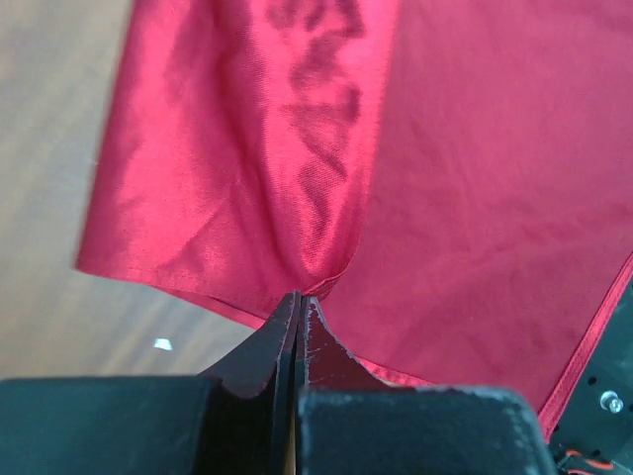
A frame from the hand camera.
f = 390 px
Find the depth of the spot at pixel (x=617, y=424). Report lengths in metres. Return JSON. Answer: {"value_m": 0.264}
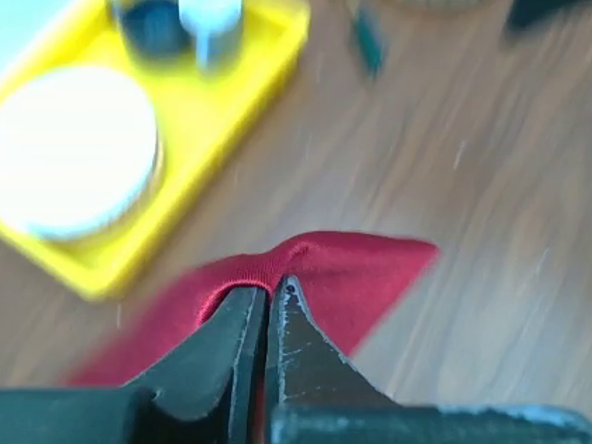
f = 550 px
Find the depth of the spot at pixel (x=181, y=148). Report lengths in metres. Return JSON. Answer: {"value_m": 0.623}
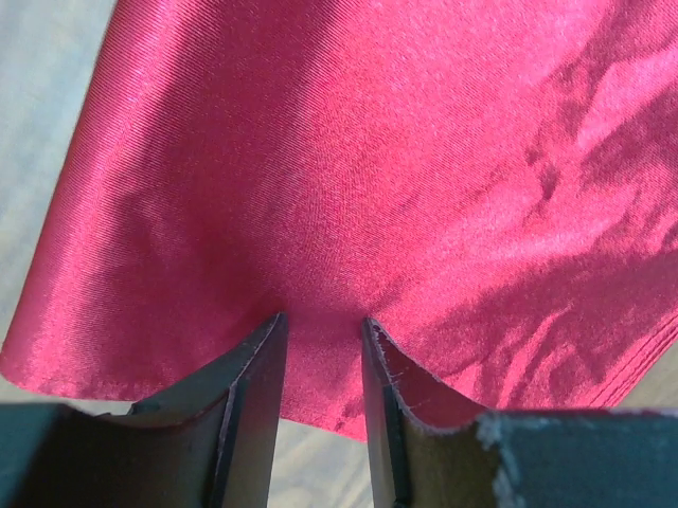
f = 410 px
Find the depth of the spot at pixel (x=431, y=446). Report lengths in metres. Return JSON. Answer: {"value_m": 0.045}
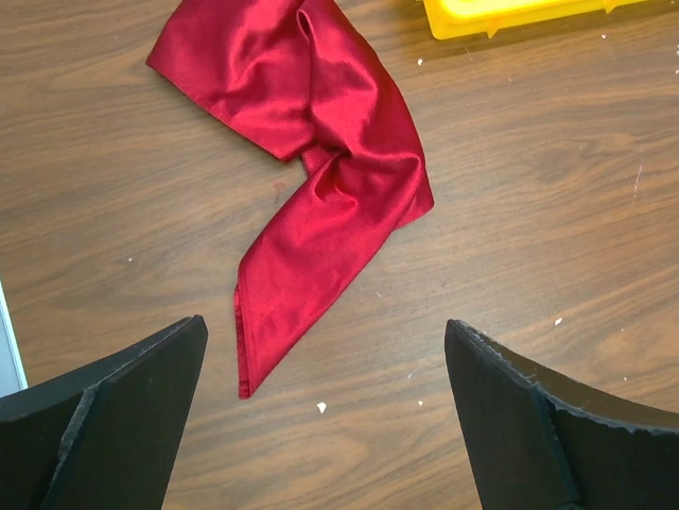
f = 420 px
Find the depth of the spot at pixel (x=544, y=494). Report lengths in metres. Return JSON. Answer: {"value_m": 0.076}
